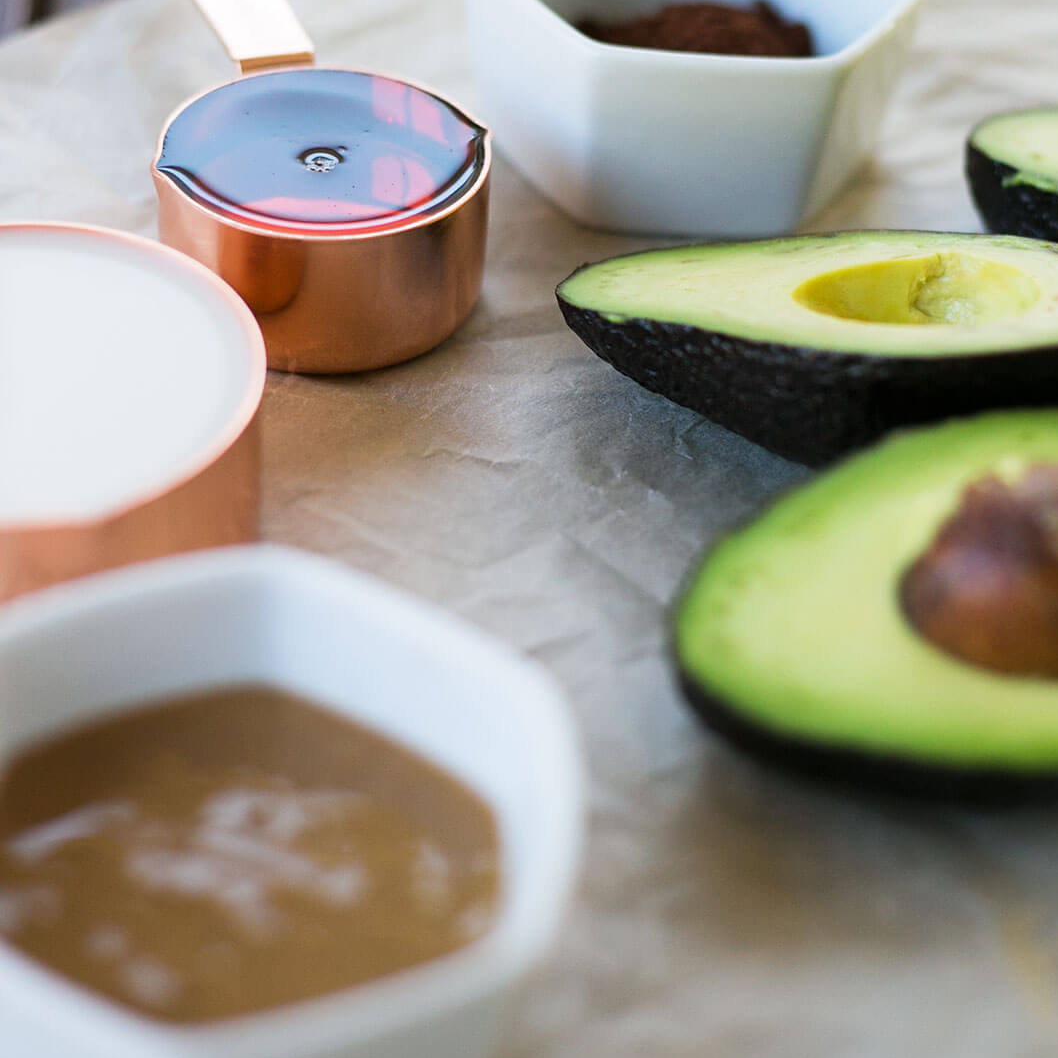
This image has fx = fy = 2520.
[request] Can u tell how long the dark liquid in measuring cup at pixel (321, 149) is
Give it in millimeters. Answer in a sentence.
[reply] It comes to about 60 mm.
